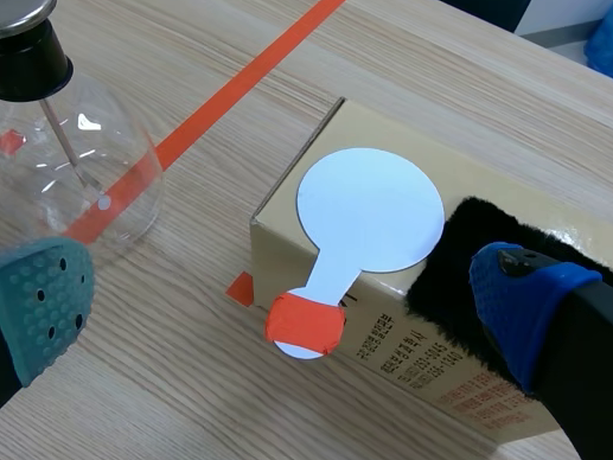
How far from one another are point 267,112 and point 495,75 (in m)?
0.228

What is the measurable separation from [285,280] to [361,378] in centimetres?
9.4

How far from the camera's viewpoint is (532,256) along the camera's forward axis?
100 millimetres

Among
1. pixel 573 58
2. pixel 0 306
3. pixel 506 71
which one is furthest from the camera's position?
pixel 573 58

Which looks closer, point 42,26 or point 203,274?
point 42,26

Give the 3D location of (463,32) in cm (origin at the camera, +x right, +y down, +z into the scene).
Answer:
(16.3, -20.6, 48.0)

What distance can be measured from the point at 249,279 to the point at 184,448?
0.369 feet

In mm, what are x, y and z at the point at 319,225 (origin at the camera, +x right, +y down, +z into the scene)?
(6, -2, 217)

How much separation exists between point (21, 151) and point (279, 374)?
19.1cm

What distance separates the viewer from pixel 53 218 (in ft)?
0.866

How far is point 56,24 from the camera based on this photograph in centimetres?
44.6

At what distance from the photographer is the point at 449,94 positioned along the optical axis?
0.430 m

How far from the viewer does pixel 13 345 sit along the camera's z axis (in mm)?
86

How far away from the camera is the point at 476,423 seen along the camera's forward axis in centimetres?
26.1

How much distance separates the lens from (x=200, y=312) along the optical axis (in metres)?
0.310

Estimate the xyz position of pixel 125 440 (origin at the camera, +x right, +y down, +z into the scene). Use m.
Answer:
(-0.105, 0.122, 0.267)

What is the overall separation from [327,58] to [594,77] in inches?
10.71

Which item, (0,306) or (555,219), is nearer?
(0,306)

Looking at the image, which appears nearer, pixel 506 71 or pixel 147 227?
pixel 147 227

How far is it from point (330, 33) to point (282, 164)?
0.172 m

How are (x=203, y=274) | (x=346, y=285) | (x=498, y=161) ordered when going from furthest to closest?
(x=498, y=161) → (x=203, y=274) → (x=346, y=285)

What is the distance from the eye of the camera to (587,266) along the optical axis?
210mm

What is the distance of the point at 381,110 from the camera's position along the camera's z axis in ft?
1.354
